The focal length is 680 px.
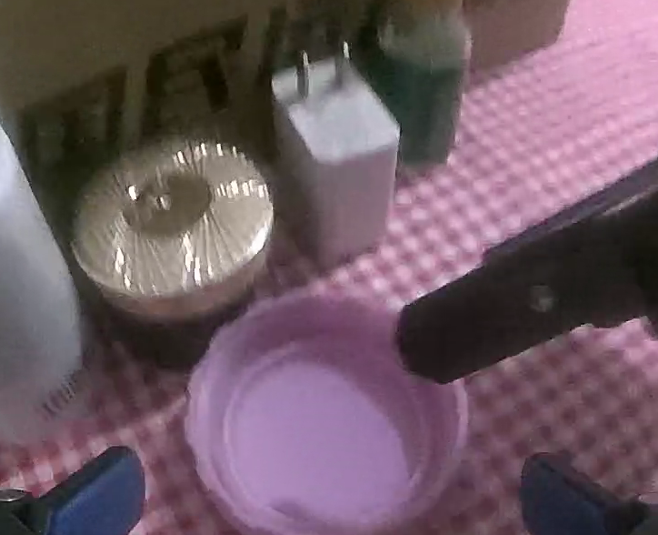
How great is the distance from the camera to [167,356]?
19.1 centimetres

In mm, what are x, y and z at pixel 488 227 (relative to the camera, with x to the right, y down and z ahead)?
(56, -14, 235)

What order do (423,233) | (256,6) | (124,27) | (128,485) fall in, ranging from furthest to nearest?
(423,233) → (256,6) → (124,27) → (128,485)

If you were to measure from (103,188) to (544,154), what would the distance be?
0.17 meters

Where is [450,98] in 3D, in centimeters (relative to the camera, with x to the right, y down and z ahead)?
(4.1, -5.7, 22.2)

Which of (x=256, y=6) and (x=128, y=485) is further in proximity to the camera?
(x=256, y=6)

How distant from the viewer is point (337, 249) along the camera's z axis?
0.22 metres

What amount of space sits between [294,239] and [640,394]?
0.408 feet

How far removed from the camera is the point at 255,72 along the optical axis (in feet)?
0.64

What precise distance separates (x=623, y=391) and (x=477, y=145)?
0.11 meters

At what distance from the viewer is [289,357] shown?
0.17 m

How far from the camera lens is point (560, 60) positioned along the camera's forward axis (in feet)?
0.97

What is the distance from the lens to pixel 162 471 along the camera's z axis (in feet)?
0.59

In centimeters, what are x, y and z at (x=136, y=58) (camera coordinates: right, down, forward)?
(-4.9, -5.4, 16.4)

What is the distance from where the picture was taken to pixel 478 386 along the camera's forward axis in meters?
0.20

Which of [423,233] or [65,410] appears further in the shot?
[423,233]

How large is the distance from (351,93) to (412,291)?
66 mm

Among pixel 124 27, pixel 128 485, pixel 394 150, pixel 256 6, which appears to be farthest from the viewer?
pixel 394 150

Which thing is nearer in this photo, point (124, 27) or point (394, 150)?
point (124, 27)

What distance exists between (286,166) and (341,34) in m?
0.05

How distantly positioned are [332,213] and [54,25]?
0.329ft

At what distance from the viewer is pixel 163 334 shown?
18.2 cm

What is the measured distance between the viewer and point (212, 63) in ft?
0.60
